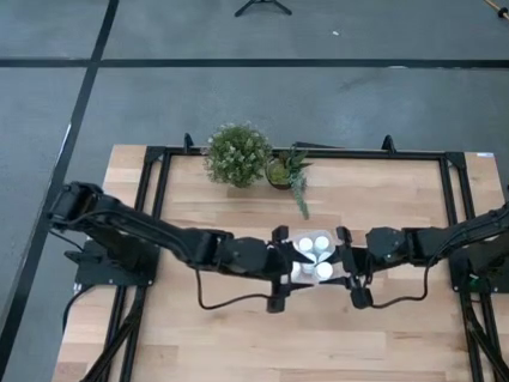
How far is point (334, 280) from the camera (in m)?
0.870
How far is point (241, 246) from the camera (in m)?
0.688
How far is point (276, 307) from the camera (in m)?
0.757
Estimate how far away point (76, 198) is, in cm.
68.9
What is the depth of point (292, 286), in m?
0.793
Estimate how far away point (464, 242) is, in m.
0.754
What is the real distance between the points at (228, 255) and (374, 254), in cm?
32.0
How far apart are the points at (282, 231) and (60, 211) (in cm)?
41.3
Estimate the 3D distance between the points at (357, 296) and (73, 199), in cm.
58.6
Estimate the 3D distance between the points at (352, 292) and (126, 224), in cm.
47.5
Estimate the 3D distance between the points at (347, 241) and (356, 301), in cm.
13.9
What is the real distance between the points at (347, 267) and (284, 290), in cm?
14.0
